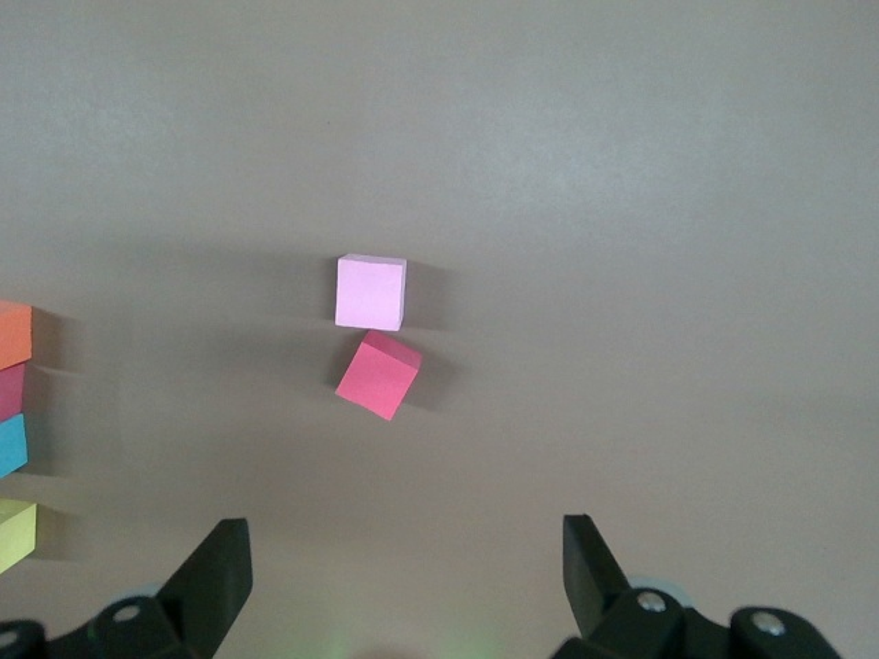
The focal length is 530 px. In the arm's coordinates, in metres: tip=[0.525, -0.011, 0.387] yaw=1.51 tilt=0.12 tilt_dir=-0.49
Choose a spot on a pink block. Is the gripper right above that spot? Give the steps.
Pink block: at (382, 370)
Spot straight below the gripper: (447, 304)
Error right in the image ≈ -0.060 m
Error up in the image ≈ -0.053 m
Image right, in the arm's axes = (cos(yaw), sin(yaw)) = (cos(1.51), sin(1.51)) = (0.061, 0.998)
Image up, in the arm's axes = (-sin(yaw), cos(yaw)) = (-0.998, 0.061)
Move = error right × image right + error up × image up = -0.060 × (0.061, 0.998) + (-0.053) × (-0.998, 0.061) = (0.049, -0.063) m
Goal = tip + move = (0.525, -0.011) + (0.049, -0.063) = (0.574, -0.074) m
Distance to move = √(0.049² + (-0.063)²) = 0.080 m
Lined up (within 0.02 m)? 0.080 ≥ 0.02, so no
